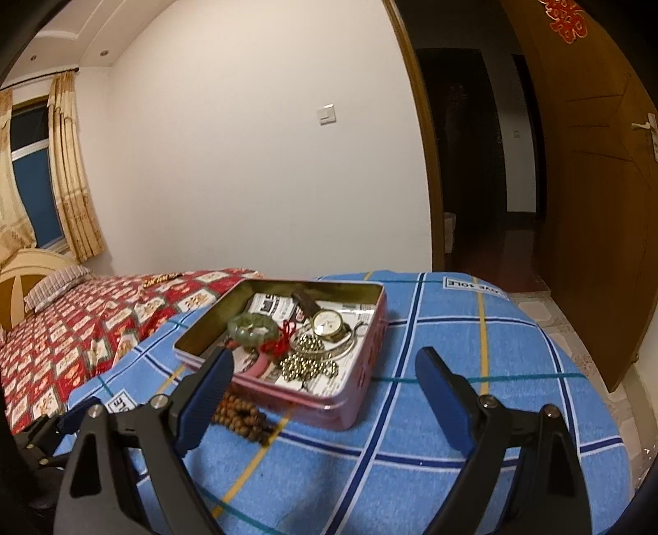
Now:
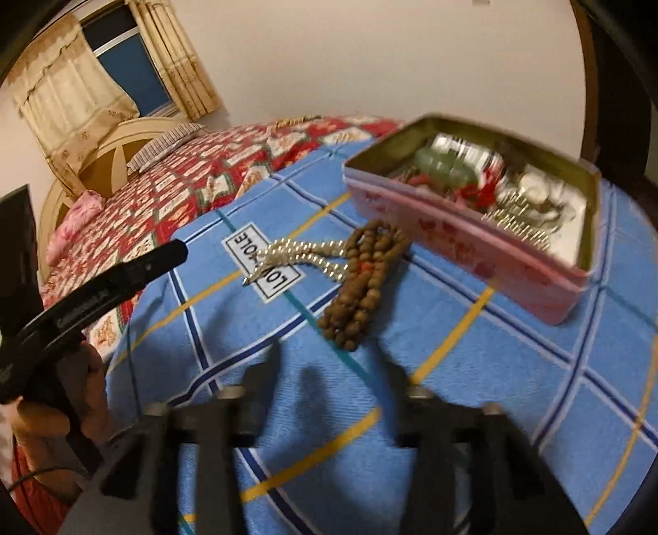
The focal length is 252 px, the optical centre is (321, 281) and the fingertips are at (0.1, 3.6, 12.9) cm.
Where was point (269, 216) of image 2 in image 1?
[135, 384]
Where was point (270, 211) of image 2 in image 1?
[136, 380]
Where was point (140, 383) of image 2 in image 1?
out of view
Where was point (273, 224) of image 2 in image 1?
[139, 391]
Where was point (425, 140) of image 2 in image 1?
[246, 301]
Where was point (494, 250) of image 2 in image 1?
[270, 397]
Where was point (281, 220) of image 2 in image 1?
[143, 387]
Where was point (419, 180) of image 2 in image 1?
[234, 344]
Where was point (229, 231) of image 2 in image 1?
[109, 396]
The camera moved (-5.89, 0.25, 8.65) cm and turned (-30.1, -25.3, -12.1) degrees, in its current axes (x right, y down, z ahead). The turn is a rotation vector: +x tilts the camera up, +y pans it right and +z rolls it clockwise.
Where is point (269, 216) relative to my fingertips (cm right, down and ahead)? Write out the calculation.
Same point in image 1: (135, 384)
Lens distortion: too large to triangulate
Depth ≈ 24.7 cm
Right of the camera ≈ -5.3 cm
Down from the camera ≈ -6.6 cm
From the fingertips = (right, down, depth) - fingertips = (-5.3, -6.6, 24.7) - (0.1, 3.6, 12.9) = (-5.4, -10.2, 11.8) cm
Between the fingers? no
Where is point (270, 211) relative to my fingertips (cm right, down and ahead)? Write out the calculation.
Same point in image 1: (136, 380)
Lens distortion: too large to triangulate
Depth ≈ 25.1 cm
Right of the camera ≈ -5.2 cm
Down from the camera ≈ -7.2 cm
From the fingertips = (right, down, depth) - fingertips = (-5.2, -7.2, 25.1) - (0.1, 3.6, 12.9) = (-5.3, -10.8, 12.2) cm
Between the fingers? no
